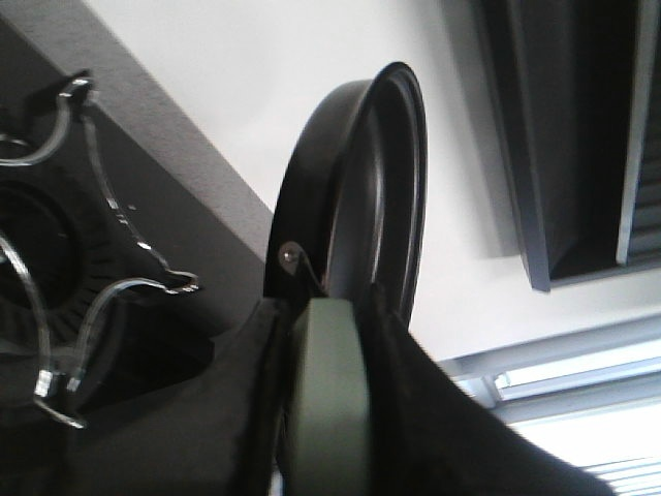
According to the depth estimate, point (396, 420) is 0.076 m from the camera.
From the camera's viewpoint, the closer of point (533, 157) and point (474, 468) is point (474, 468).
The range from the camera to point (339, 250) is 0.251 m.
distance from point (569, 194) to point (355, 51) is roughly 0.360 m
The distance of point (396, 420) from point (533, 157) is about 0.547 m.
